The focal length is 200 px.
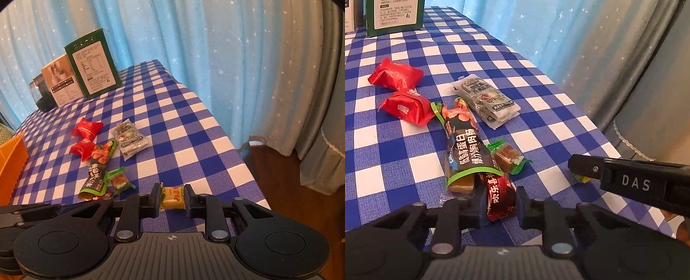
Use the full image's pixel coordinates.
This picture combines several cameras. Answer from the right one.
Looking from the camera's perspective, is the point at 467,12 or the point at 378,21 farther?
the point at 467,12

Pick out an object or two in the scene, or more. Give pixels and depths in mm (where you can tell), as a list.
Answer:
- green-wrapped sweet [507,157]: 188 mm
- clear sachet [486,99]
- long sausage stick [463,148]: 167 mm
- dark red candy [500,199]: 140 mm

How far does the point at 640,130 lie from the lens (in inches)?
37.98

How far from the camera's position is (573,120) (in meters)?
0.28

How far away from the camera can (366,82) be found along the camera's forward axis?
215 mm

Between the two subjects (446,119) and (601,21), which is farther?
(601,21)

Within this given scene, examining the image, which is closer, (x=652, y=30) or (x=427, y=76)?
(x=427, y=76)

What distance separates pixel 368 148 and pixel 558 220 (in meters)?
0.18

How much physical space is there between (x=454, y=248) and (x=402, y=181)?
0.399 feet

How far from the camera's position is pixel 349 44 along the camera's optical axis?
260mm

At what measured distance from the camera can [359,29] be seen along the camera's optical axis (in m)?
0.32

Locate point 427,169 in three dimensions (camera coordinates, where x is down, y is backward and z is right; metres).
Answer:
(0.027, -0.168, -0.079)

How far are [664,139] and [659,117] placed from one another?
0.12 meters

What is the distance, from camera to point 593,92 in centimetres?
107.5

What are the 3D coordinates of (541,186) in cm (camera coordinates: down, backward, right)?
(4.4, -19.3, 2.3)

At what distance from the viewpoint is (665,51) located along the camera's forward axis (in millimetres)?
759

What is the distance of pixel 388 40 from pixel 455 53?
0.454 ft

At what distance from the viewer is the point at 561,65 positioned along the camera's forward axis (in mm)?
986
